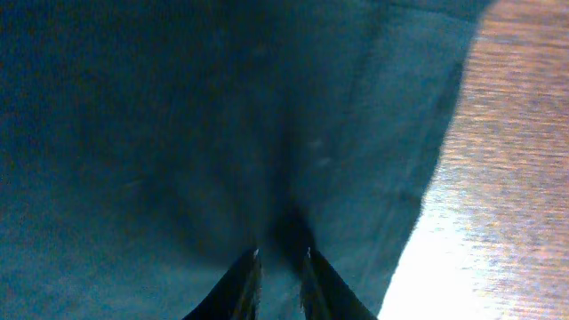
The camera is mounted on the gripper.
Question: Is the dark fabric @ (202, 114) positioned less than 5.4 inches from the arm's fingertips?
Answer: yes

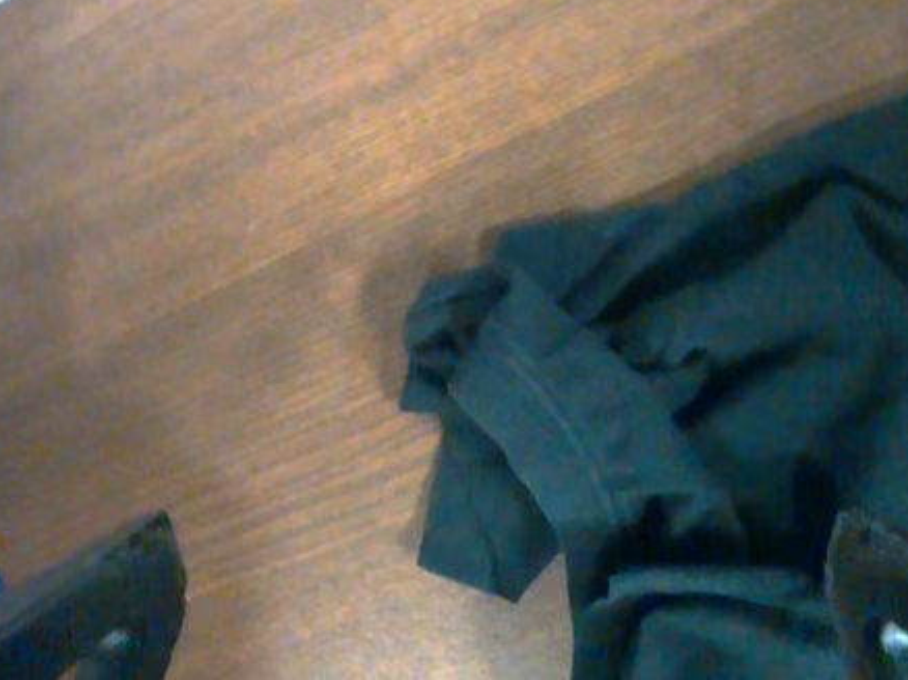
Question: Is the black fabric @ (861, 330) positioned less than 3 inches from the arm's fingertips?
Answer: no

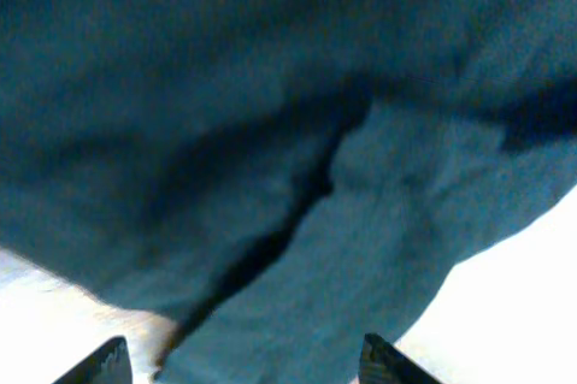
Question: Is the dark fabric @ (251, 160) positioned less than 1.2 inches from the arm's fingertips?
Answer: no

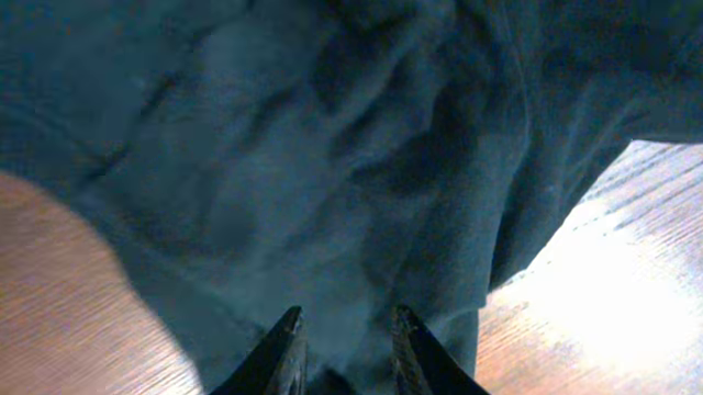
Question: Is the black fabric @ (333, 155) positioned less than 1 inch from the arm's fingertips?
Answer: no

